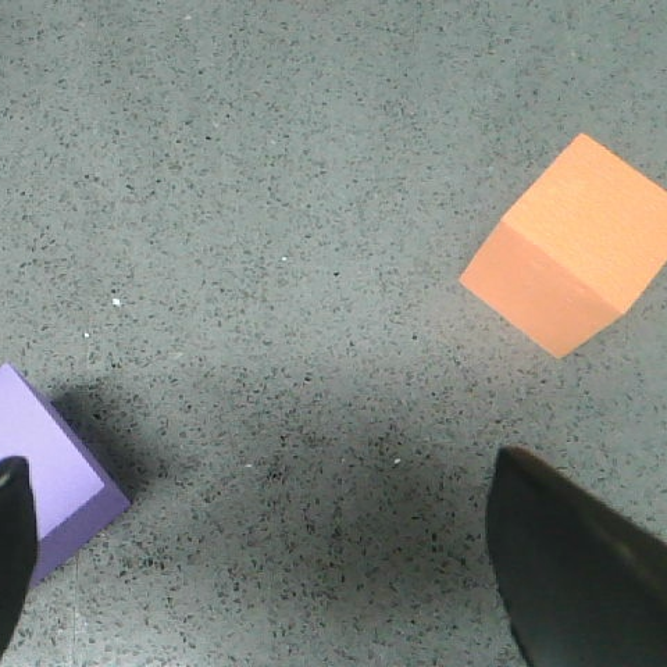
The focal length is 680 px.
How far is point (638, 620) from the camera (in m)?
0.076
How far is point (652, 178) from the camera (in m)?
0.363
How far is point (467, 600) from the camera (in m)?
0.286
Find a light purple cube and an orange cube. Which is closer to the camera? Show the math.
Light purple cube: pixel (3, 417), depth: about 24.5 cm
Orange cube: pixel (574, 253), depth: about 27.6 cm
Compare the depths: 24.5 < 27.6
Closer to the camera: light purple cube
